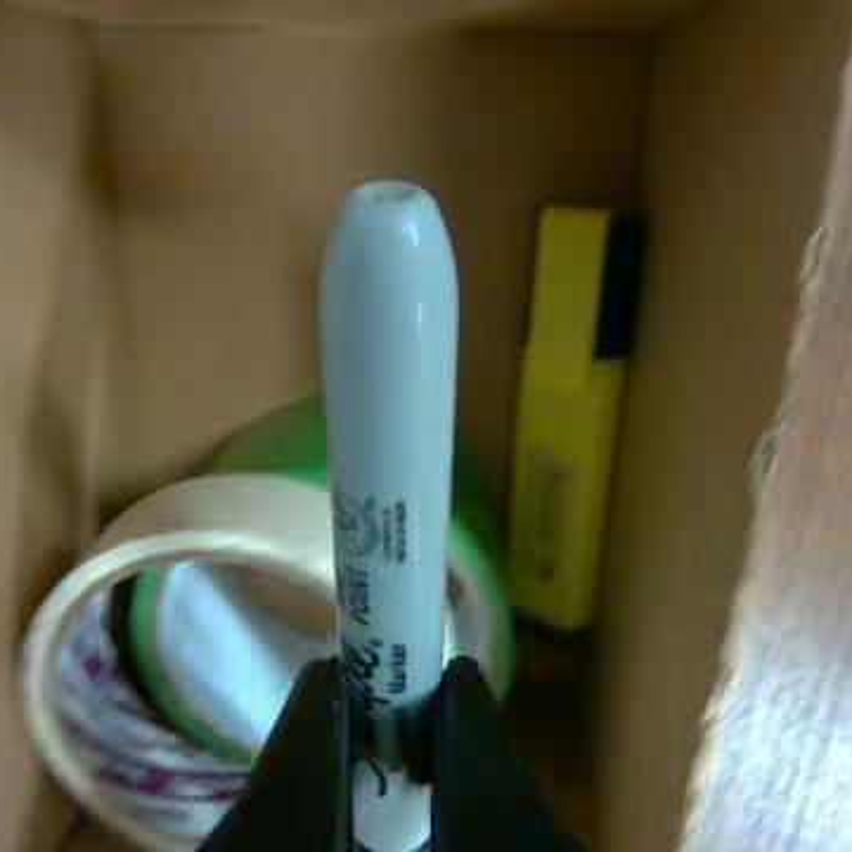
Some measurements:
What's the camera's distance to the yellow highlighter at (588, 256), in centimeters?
Close to 17.2 cm.
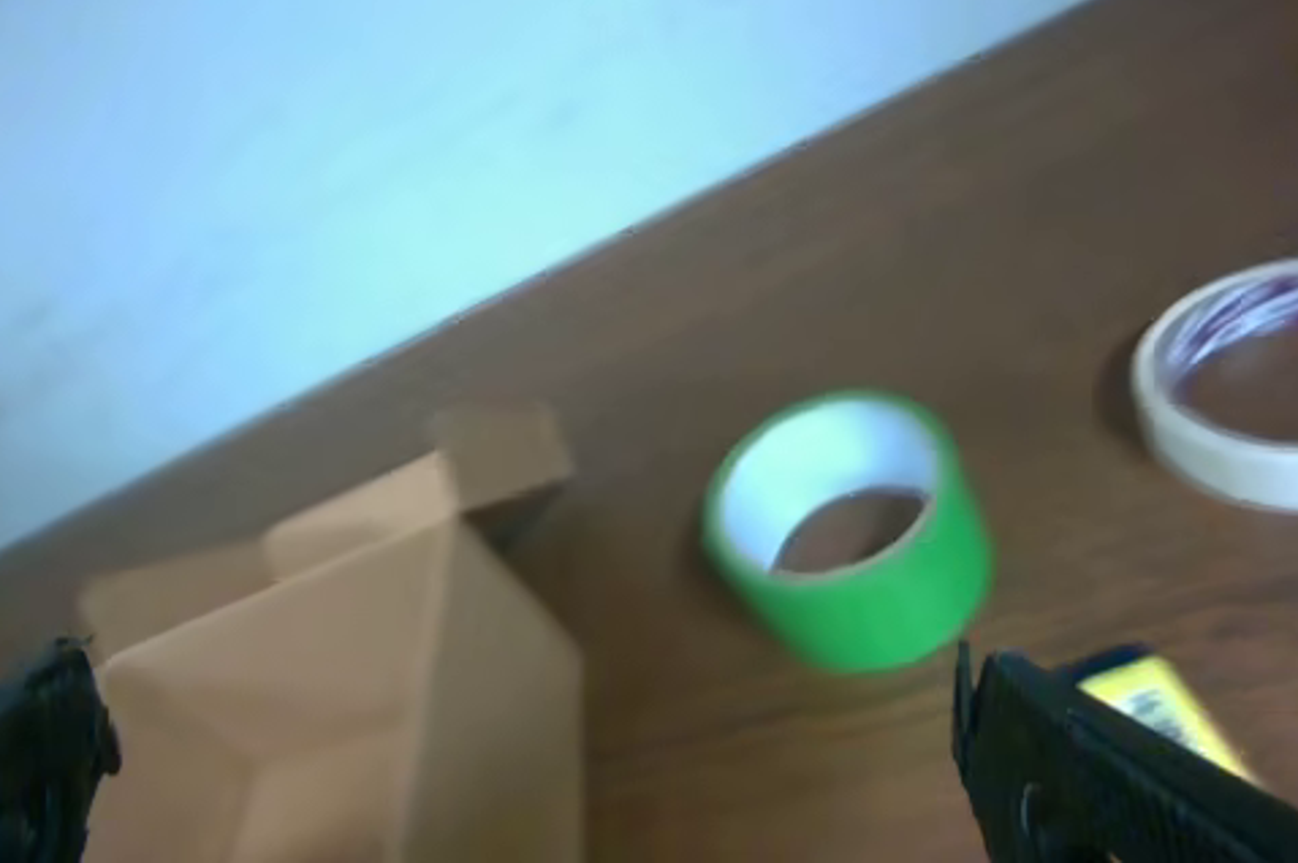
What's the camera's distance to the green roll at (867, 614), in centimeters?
Close to 28.7 cm.
